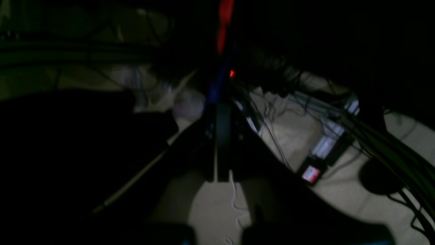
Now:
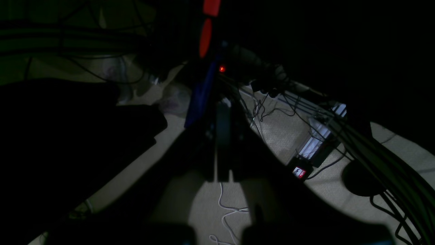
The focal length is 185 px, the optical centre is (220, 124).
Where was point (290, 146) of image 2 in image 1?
[302, 146]
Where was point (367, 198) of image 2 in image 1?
[386, 196]
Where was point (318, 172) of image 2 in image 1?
[333, 171]
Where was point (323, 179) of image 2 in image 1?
[339, 178]
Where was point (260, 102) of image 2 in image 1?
[271, 103]
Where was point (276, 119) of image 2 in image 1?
[288, 119]
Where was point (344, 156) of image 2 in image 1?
[361, 153]
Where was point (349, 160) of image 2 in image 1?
[368, 158]
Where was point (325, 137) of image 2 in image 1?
[339, 135]
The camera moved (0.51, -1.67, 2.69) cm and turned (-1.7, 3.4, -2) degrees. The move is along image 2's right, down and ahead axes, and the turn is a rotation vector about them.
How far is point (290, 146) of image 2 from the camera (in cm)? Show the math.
Same point in image 1: (302, 146)
Lens distortion: small
With the camera's turn undone = (302, 146) rotated by (1.7, -3.4, 2) degrees = (288, 143)
Parallax in y = 143 - 146 = -3 px, too small to triangulate
Estimated depth ≈ 97.8 cm
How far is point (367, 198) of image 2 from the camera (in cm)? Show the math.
Same point in image 1: (386, 196)
Lens distortion: small
With the camera's turn undone = (386, 196) rotated by (1.7, -3.4, 2) degrees = (363, 192)
Parallax in y = 192 - 198 = -6 px, too small to triangulate
Estimated depth ≈ 101.7 cm
